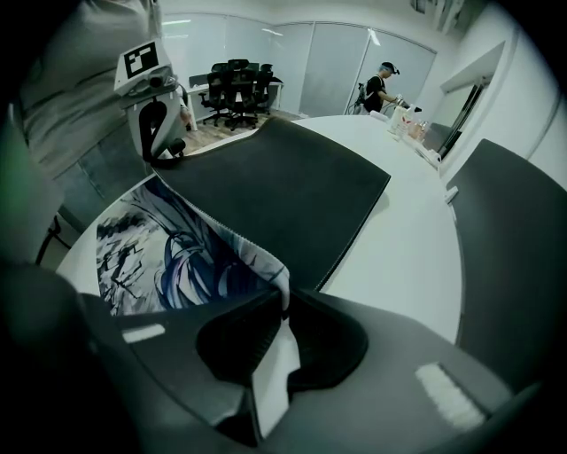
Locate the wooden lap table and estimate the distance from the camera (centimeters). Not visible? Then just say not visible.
not visible
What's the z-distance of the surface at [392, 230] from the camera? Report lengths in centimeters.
17.7
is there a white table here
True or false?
true
